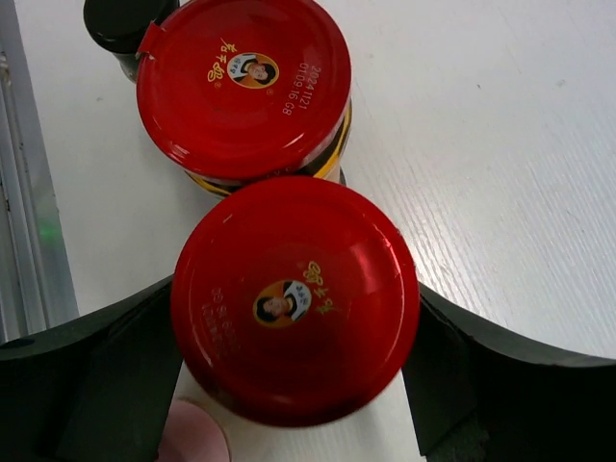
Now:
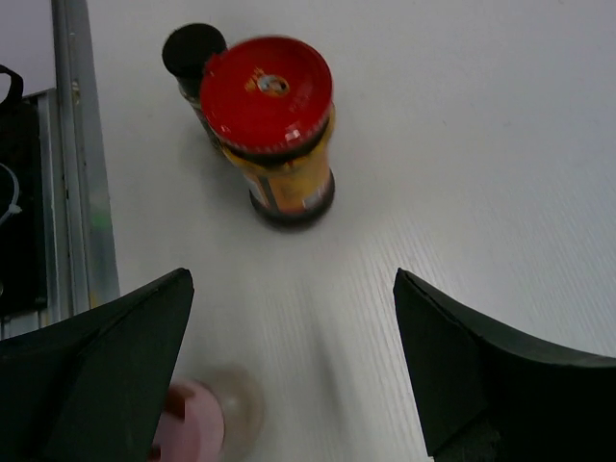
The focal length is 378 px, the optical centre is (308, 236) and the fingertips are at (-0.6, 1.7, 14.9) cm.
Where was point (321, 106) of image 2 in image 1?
[336, 103]
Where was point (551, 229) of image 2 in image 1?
out of view
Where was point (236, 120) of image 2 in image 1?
[198, 136]
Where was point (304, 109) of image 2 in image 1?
[308, 107]
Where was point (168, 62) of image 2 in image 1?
[94, 29]
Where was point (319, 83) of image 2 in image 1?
[327, 59]
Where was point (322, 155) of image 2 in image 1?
[336, 166]
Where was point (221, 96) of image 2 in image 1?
[169, 91]
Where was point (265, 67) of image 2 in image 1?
[237, 40]
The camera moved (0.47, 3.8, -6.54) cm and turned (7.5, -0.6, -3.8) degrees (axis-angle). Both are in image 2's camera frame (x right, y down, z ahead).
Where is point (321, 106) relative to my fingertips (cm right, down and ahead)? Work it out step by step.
Same point in image 1: (336, 103)
Lens distortion: small
Without the rotation = (336, 103) rotated by (-7.5, 0.6, 3.8) degrees = (346, 158)
Disparity in y = 158 - 106 = 52 px
Pixels from centre = 158 - 236 = -78 px
Depth = (focal length * move down - pixels from centre * move ahead) / disparity = (378 * 3.8 - (-78) * (-6.54)) / 52 = (1436.4 - 510.12) / 52 = 926.28 / 52 = 17.8 cm
Right of the camera = (x - centre x) * depth / focal length = (321 - 308) * 17.8 / 378 = 0.6 cm
Down from the camera = (y - centre y) * depth / focal length = (106 - 236) * 17.8 / 378 = -6.1 cm
From the fingertips = (right, down, depth) - fingertips = (0.6, -6.1, 17.8) - (-0.6, 1.7, 14.9) = (1.2, -7.8, 2.9) cm
If I closed now, would that point be between the fingertips? no
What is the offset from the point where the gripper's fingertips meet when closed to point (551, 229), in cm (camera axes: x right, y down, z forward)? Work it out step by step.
Same point in image 1: out of view, so can't triangulate
Estimated depth ≈ 28.5 cm
Right of the camera ≈ 18.6 cm
Down from the camera ≈ -0.6 cm
From the fingertips = (right, down, depth) - fingertips = (18.6, -0.6, 28.5) - (-0.6, 1.7, 14.9) = (19.2, -2.3, 13.6) cm
If I closed now, would that point be between the fingertips? no
